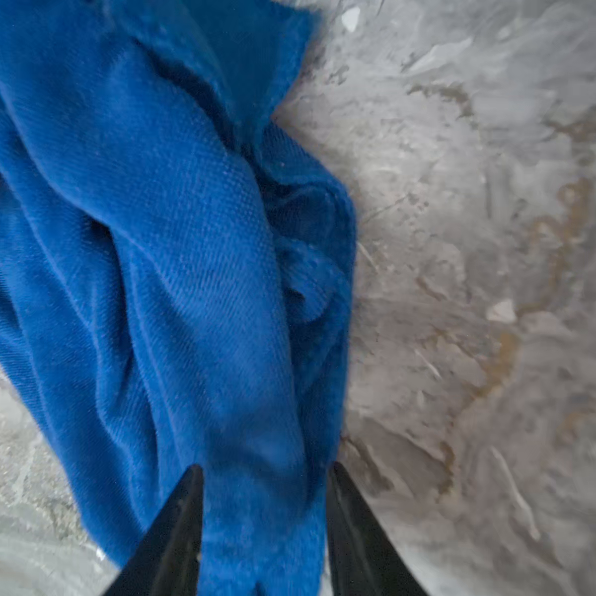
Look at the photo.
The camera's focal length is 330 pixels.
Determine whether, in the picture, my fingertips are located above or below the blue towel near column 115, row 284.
below
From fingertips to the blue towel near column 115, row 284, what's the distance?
3.0 in
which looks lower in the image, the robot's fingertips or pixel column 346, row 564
pixel column 346, row 564
